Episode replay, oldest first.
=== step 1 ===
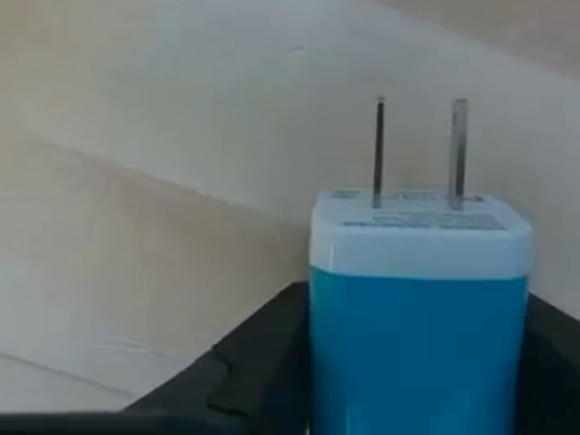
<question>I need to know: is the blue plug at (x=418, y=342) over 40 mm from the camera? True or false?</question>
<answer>True.</answer>
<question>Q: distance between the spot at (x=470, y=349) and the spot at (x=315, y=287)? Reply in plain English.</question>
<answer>Somewhere around 23 mm.</answer>
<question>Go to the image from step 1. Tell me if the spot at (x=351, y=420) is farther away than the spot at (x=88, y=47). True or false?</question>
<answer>False.</answer>
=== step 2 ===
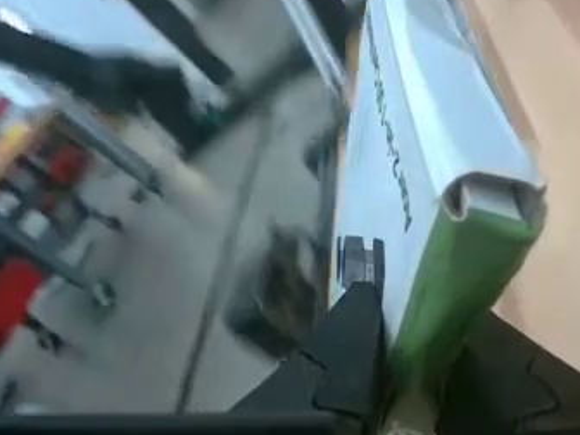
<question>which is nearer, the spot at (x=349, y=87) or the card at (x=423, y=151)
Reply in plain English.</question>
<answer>The card at (x=423, y=151) is closer to the camera.</answer>
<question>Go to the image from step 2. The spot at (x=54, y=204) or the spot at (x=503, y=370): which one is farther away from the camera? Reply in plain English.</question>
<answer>My answer is the spot at (x=54, y=204).</answer>
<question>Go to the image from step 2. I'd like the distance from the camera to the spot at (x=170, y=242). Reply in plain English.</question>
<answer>It's roughly 3094 mm from the lens.</answer>
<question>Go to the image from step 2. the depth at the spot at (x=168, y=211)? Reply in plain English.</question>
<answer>Around 3520 mm.</answer>
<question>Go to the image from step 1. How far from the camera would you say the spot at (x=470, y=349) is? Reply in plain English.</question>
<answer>I'd say 76 mm.</answer>
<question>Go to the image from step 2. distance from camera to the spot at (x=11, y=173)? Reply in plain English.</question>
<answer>The camera is 3548 mm from the spot at (x=11, y=173).</answer>
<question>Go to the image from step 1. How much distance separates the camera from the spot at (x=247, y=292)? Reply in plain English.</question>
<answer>110 mm from the camera.</answer>
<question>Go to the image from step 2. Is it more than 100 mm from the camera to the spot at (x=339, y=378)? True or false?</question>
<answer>False.</answer>
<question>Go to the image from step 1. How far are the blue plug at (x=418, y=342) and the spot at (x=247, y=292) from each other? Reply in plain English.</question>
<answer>Around 43 mm, point to point.</answer>
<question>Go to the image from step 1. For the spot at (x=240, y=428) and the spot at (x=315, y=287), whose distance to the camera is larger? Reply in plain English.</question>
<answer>The spot at (x=315, y=287) is the farther one.</answer>
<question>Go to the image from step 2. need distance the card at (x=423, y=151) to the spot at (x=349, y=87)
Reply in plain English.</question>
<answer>Estimated: 484 mm.</answer>
